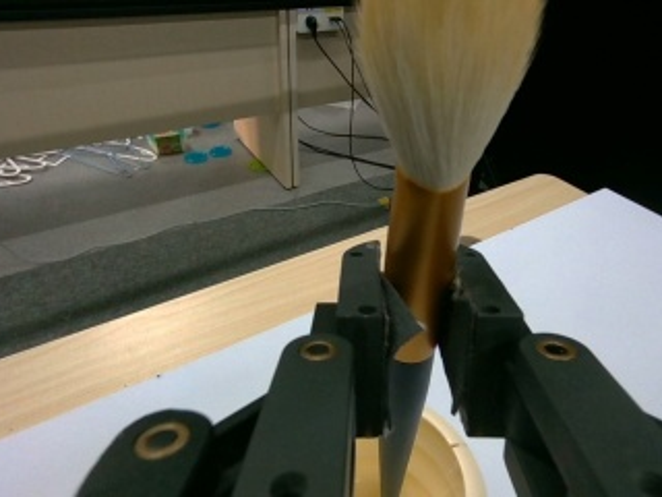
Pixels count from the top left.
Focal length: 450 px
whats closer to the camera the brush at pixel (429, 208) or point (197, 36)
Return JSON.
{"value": "brush at pixel (429, 208)"}

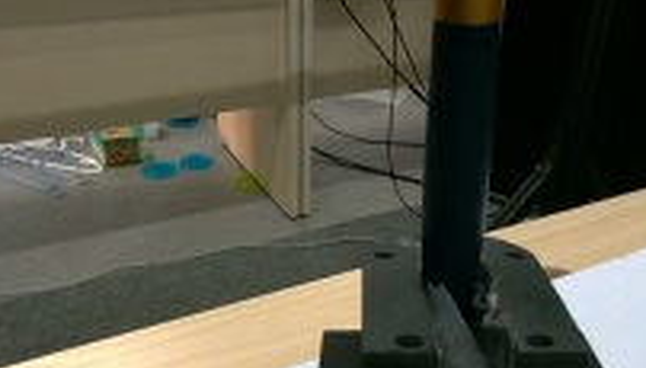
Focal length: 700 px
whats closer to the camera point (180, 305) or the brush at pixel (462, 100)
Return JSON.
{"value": "brush at pixel (462, 100)"}

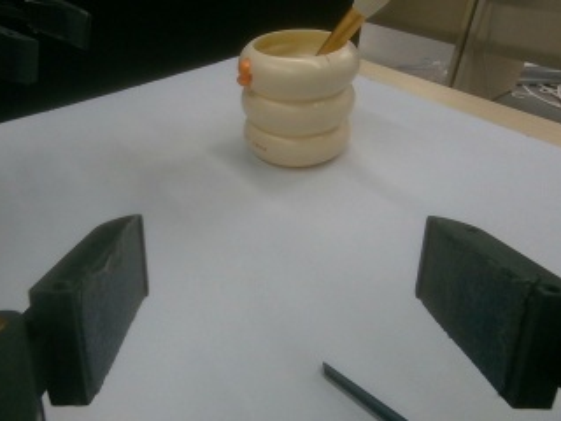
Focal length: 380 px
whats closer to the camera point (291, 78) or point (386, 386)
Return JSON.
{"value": "point (386, 386)"}

